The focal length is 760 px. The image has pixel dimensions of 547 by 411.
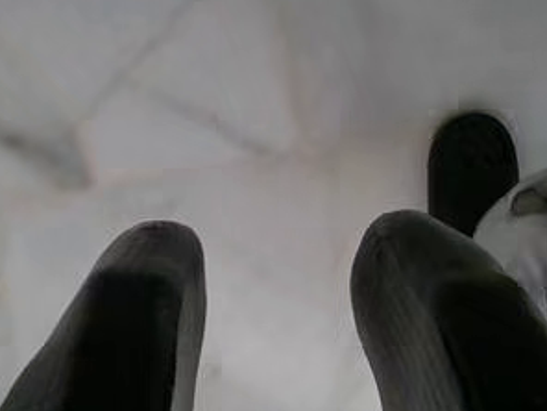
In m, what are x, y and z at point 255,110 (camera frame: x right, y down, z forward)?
(-0.016, -0.083, 0.654)

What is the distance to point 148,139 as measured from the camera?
2.199 feet

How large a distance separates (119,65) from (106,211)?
0.133 meters

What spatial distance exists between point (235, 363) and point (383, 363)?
0.611 metres

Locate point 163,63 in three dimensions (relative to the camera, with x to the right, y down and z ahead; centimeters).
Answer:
(-9.7, -12.4, 65.8)

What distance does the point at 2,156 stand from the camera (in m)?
0.692

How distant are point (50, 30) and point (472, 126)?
37.6 cm

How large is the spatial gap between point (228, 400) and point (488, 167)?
31.1 centimetres

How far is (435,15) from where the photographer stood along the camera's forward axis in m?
0.623

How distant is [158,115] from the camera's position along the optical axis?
666mm

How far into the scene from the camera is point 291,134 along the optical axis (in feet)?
2.145

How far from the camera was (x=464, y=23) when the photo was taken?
622mm

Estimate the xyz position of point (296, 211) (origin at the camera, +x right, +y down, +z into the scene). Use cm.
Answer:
(2.0, 0.5, 66.4)

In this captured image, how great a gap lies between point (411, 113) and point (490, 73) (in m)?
0.071

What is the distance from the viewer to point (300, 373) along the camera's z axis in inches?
27.00

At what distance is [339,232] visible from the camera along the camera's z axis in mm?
663

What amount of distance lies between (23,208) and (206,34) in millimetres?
237

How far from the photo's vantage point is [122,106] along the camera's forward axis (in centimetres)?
66.9
